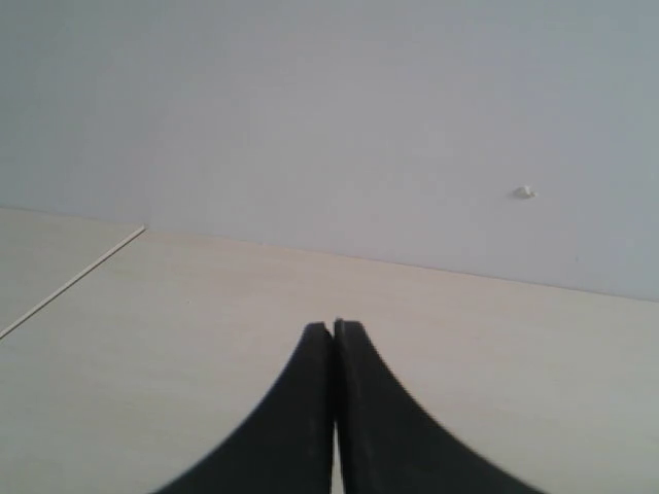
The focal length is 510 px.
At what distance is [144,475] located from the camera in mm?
363

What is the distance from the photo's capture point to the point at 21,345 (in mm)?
486

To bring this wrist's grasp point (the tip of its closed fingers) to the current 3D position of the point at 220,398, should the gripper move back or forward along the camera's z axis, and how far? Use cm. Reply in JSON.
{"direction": "forward", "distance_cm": 32.1}

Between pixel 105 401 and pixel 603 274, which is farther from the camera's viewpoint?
pixel 603 274

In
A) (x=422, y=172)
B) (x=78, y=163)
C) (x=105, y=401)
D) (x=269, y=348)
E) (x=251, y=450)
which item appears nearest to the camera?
(x=251, y=450)

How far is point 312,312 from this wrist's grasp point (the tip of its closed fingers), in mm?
468

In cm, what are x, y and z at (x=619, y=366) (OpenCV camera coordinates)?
(30.3, 14.9, 53.3)

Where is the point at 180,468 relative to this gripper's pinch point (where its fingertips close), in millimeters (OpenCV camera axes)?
(-108, 146, 252)

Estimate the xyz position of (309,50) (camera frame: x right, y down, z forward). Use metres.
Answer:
(-0.021, -0.203, 0.595)

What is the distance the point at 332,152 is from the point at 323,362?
22.34 inches

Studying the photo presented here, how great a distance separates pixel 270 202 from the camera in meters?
0.699

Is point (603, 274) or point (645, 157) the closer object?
point (645, 157)

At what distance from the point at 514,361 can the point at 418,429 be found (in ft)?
1.637

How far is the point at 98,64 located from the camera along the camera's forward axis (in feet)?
2.113

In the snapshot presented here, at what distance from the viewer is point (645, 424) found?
0.452m

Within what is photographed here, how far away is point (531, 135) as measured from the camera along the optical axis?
60.1cm

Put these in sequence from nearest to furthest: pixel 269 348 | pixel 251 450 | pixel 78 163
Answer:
pixel 251 450 < pixel 269 348 < pixel 78 163

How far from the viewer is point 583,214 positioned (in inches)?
25.05

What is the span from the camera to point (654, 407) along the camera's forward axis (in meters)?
0.475

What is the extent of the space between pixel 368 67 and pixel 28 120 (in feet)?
1.537

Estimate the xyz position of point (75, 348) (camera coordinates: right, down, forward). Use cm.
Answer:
(-24.0, 11.9, 48.8)

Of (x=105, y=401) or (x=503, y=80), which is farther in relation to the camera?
(x=503, y=80)

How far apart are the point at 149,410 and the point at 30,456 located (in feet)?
0.286

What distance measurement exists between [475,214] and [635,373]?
246 mm

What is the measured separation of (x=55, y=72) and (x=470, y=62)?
51.7cm

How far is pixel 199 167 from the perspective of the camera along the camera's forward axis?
2.265ft

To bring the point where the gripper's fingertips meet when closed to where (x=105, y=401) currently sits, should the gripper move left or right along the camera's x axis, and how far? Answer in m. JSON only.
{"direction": "left", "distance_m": 0.187}
